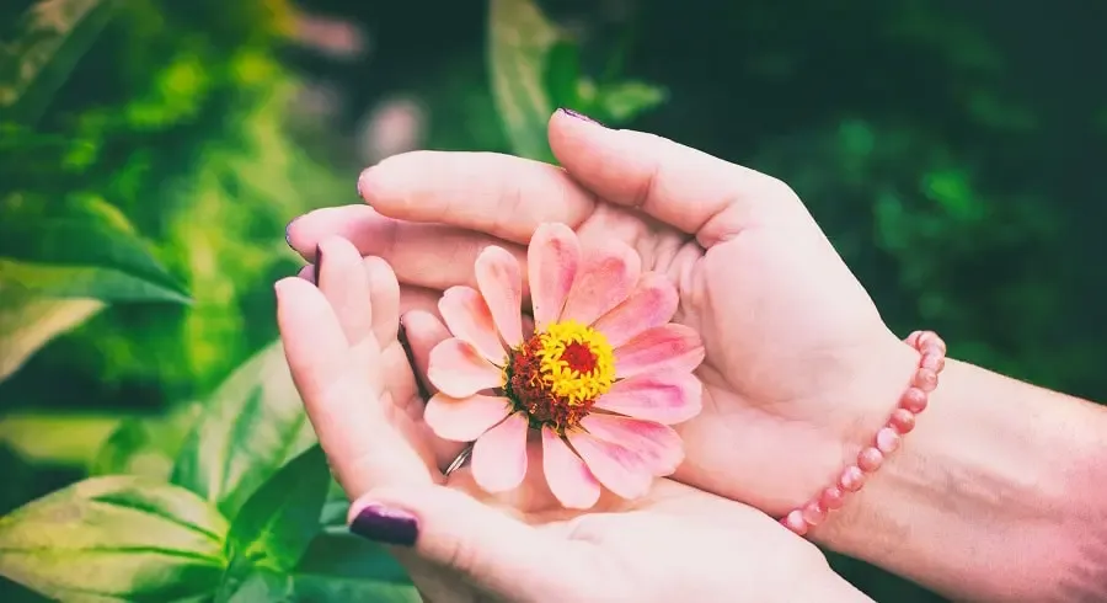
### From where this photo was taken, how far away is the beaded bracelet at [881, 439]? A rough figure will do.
31 cm.

